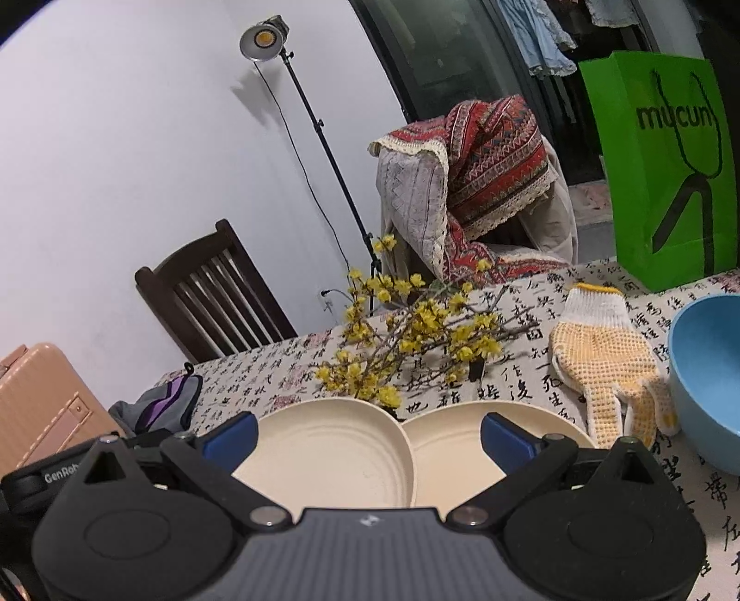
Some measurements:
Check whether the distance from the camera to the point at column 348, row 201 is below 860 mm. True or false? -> false
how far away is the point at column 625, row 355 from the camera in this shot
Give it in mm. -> approximately 241 mm
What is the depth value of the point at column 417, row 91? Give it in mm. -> approximately 1430 mm
